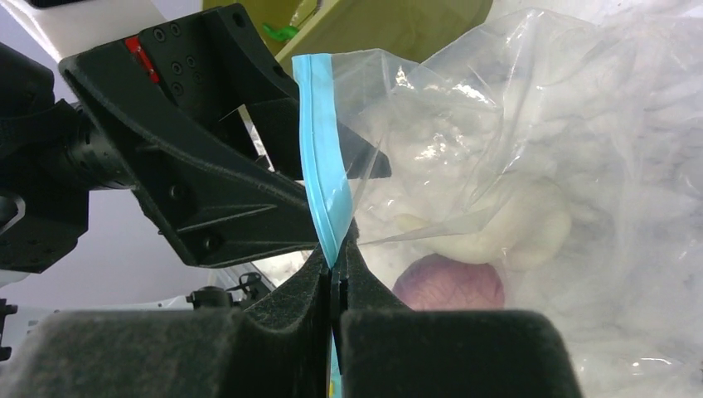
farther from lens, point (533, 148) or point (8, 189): Point (533, 148)
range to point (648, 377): 24.6 cm
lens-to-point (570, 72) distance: 30.2 cm
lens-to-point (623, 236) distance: 26.5 cm
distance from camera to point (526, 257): 31.3 cm
